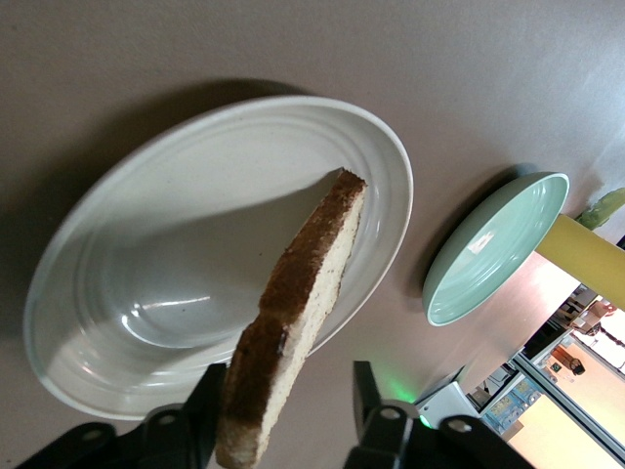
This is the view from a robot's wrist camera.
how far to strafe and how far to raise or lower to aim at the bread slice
Right: 5 mm, then up: 43 mm.
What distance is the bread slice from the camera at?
Around 141 mm.
